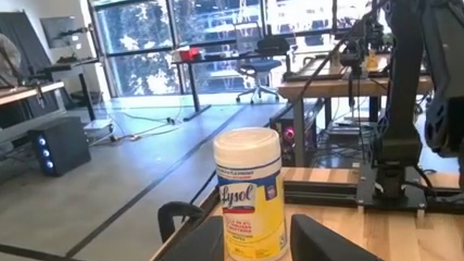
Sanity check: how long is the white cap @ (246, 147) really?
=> 9.9 centimetres.
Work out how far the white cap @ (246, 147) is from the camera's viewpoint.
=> 51.8 centimetres.
